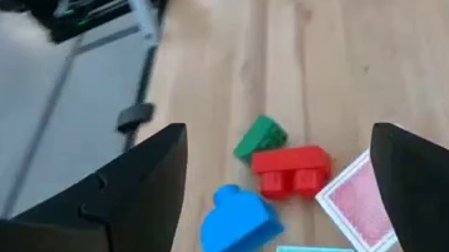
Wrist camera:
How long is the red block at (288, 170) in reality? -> 6.6 cm.
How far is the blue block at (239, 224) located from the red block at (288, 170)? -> 6.0 cm.
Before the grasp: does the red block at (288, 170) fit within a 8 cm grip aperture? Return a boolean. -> True
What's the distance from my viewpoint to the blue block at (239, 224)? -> 33.4 cm.
